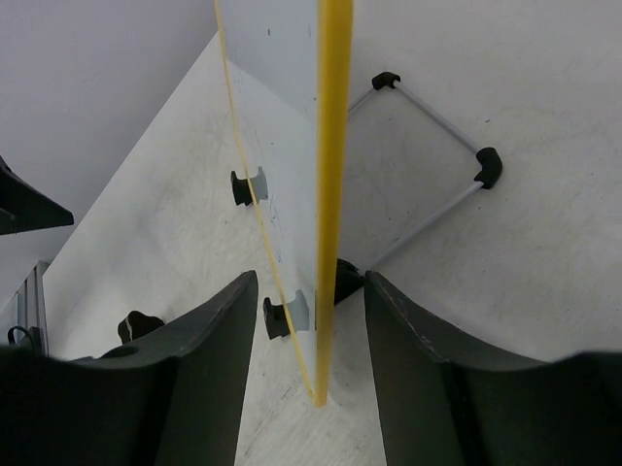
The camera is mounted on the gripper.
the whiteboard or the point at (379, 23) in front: The whiteboard.
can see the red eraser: Nope.
